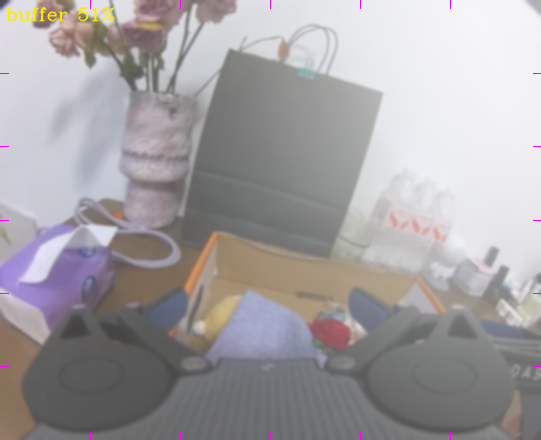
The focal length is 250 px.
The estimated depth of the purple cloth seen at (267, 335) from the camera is 19.8 cm.
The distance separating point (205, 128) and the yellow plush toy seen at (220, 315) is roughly 26.9 cm.
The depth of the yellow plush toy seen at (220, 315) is 23.3 cm.
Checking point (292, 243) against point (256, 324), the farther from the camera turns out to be point (292, 243).
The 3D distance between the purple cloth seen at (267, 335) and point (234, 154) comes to 27.3 cm.
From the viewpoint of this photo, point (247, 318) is 20.6 cm away.
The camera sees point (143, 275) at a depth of 31.7 cm.
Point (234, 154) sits 37.4 cm from the camera.
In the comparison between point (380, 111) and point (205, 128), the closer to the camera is point (205, 128).
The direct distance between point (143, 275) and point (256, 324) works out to 20.1 cm.
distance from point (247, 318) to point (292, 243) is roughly 23.0 cm
